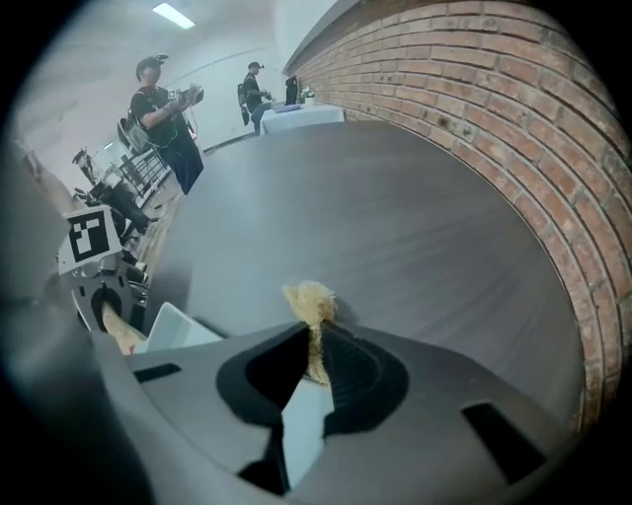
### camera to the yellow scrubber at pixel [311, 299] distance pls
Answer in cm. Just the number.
9.8

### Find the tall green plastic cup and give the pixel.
tall green plastic cup not found

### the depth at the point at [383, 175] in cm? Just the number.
26.4

